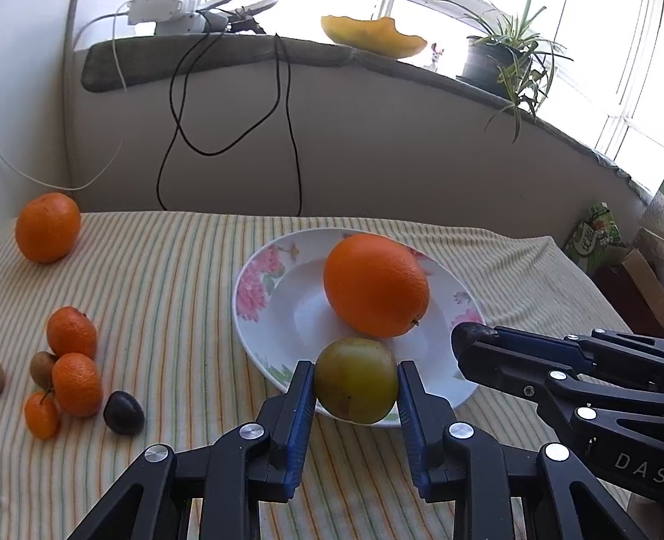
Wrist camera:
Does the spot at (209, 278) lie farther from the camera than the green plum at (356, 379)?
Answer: yes
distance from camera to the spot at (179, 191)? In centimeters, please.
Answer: Its depth is about 46.7 cm.
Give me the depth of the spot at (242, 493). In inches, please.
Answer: It's about 2.1 in away.
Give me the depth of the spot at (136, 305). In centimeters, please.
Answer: That's 20.5 cm.
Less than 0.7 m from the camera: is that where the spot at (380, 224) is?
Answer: yes
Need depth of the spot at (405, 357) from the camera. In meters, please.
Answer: Approximately 0.211 m.
